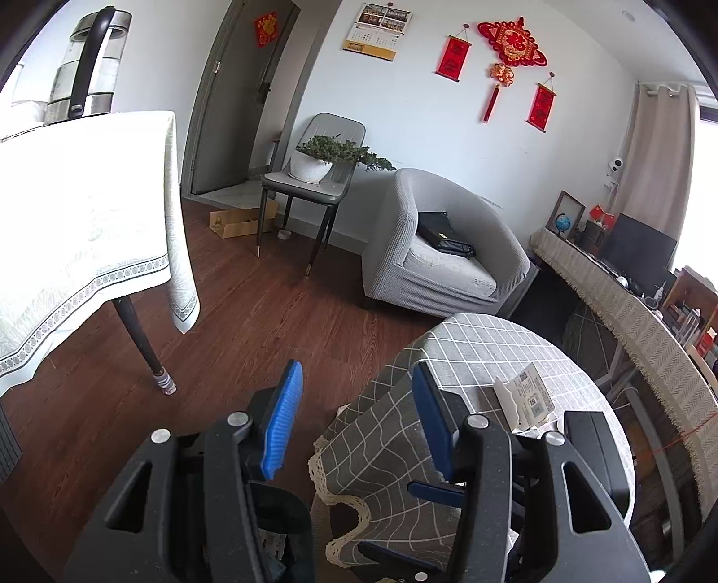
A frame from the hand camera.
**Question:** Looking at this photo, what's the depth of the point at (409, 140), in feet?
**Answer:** The point at (409, 140) sits about 4.6 ft away.

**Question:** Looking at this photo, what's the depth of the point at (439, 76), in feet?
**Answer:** 3.8 ft from the camera.

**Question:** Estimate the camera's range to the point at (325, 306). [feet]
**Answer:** The camera is 4.1 ft from the point at (325, 306).

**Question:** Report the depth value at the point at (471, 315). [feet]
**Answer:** Around 1.5 ft.

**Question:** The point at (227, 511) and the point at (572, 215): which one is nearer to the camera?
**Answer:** It's the point at (227, 511).

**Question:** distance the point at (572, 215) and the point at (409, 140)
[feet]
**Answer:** 4.0 ft

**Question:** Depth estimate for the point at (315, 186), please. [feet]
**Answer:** Its depth is about 4.2 ft.

